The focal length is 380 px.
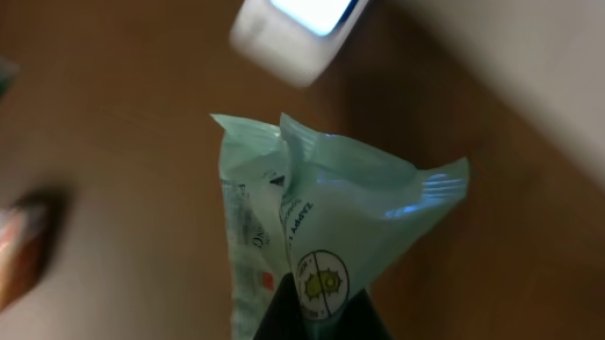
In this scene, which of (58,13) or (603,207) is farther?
(603,207)

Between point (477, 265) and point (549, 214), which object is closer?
point (477, 265)

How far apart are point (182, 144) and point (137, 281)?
0.126 m

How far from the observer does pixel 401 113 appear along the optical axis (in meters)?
0.415

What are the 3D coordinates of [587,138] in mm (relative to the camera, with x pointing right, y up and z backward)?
(336, 37, -431)

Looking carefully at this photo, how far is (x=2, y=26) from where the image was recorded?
307 millimetres

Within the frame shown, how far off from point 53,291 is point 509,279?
0.480m

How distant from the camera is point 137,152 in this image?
33.4cm

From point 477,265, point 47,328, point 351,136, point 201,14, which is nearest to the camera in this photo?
point 47,328

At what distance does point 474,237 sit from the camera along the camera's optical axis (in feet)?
1.446

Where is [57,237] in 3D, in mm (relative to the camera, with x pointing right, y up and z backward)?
(-201, -55, -314)

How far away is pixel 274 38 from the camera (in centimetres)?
31.0

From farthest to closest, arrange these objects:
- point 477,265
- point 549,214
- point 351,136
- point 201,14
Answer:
point 549,214 → point 477,265 → point 351,136 → point 201,14

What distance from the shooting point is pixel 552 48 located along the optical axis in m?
0.344

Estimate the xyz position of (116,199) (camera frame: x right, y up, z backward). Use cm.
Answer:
(-16.0, -2.5, -32.8)

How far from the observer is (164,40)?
343 mm

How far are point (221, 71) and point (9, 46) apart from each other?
16.8 centimetres

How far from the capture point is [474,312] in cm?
43.8

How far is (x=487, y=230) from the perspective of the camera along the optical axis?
1.466 ft

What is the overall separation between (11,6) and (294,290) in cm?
36.4

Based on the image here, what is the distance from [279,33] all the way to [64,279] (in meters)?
0.269

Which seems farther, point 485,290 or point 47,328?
point 485,290

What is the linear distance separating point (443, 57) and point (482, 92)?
0.068 metres
